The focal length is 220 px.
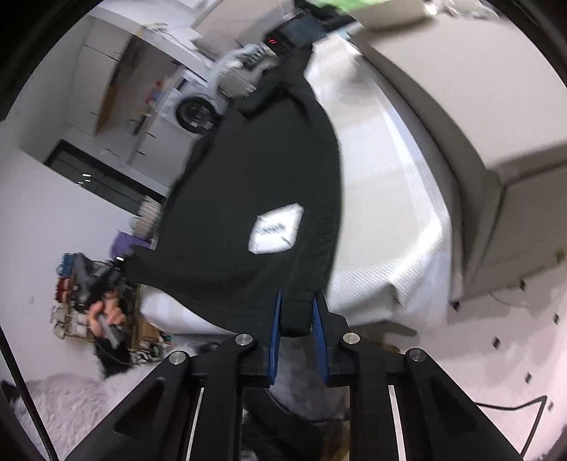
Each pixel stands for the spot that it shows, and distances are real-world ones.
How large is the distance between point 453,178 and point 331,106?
0.200m

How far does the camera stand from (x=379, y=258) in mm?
145

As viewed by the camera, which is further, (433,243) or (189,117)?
(189,117)

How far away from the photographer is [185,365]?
6.4 cm

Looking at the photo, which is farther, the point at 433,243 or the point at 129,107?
the point at 129,107

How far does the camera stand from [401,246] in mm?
138

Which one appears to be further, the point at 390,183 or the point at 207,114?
the point at 207,114

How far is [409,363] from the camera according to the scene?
2.54 inches

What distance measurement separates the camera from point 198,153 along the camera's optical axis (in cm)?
61.0

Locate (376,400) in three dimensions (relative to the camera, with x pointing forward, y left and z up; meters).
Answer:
(0.050, -0.025, -0.047)

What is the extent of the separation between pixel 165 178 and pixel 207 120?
1.540 m

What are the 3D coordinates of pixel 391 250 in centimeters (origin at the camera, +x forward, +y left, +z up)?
(14.1, -6.9, -0.4)

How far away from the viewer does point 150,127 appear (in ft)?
7.024

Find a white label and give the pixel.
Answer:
[276, 228]

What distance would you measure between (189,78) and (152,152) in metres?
1.461

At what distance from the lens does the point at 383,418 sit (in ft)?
0.142

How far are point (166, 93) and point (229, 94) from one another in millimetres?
889

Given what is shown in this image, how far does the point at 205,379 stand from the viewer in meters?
0.064
